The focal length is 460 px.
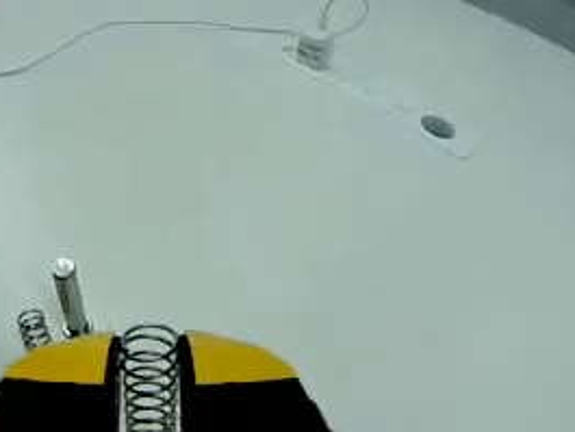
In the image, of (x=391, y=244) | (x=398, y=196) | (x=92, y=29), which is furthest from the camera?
(x=92, y=29)

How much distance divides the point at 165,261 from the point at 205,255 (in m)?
0.026

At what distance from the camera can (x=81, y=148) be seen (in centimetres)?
34.7

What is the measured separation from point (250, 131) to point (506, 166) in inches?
10.50

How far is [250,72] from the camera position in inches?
19.20

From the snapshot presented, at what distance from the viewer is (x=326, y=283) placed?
29.9 cm

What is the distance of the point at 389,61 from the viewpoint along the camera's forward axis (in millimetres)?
566

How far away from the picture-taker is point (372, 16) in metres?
0.695

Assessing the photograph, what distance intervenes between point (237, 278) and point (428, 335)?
0.130 meters

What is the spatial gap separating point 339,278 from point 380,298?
31mm

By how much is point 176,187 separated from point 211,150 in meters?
0.055

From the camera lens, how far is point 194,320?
260 millimetres

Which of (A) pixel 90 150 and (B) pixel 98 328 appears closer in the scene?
(B) pixel 98 328

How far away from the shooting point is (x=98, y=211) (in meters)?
0.303

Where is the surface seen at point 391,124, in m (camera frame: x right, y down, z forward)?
(0.109, -0.087, 0.454)

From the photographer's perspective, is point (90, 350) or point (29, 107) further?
point (29, 107)

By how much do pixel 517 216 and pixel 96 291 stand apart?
1.136 ft

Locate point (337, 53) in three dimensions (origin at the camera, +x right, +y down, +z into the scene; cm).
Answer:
(7.1, -20.3, 56.2)

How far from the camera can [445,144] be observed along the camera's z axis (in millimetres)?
444

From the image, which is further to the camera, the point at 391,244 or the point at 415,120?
the point at 415,120

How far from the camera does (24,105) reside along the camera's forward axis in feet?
1.236

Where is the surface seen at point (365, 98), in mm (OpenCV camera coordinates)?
(88, -122, 484)

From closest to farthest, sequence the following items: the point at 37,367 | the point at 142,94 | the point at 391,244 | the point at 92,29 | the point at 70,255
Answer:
1. the point at 37,367
2. the point at 70,255
3. the point at 391,244
4. the point at 142,94
5. the point at 92,29
